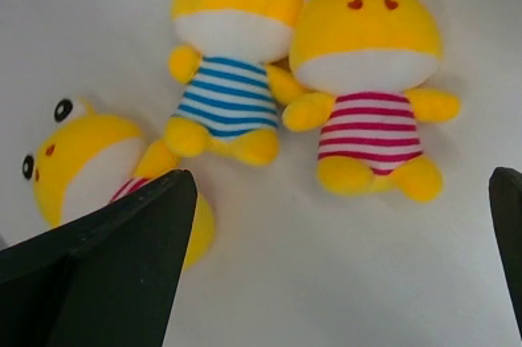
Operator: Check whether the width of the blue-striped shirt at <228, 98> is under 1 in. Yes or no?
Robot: no
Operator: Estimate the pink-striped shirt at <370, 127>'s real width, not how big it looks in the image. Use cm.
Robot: 5.5 cm
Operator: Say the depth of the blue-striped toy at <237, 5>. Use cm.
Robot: I'd say 41.2 cm.
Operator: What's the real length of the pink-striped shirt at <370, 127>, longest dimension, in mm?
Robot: Approximately 78 mm.
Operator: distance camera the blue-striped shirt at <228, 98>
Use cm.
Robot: Roughly 42.9 cm from the viewpoint.
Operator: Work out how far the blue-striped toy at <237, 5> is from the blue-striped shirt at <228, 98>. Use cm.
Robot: 7.6 cm or so.
